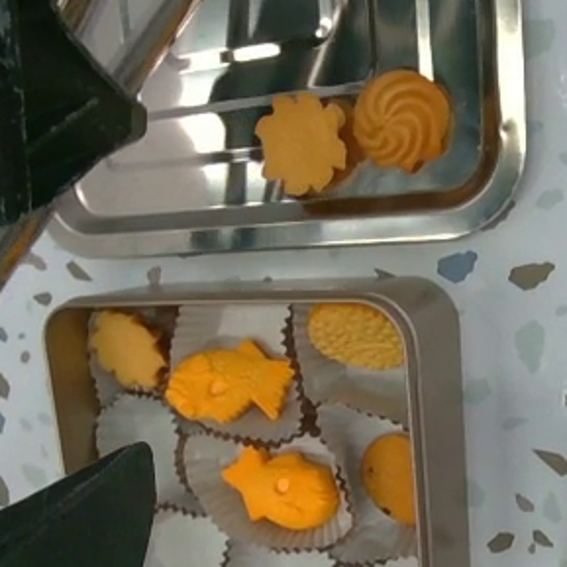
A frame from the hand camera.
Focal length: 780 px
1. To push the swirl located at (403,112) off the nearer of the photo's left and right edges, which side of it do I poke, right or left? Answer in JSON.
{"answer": "left"}
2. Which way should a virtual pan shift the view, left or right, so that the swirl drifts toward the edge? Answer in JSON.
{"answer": "left"}
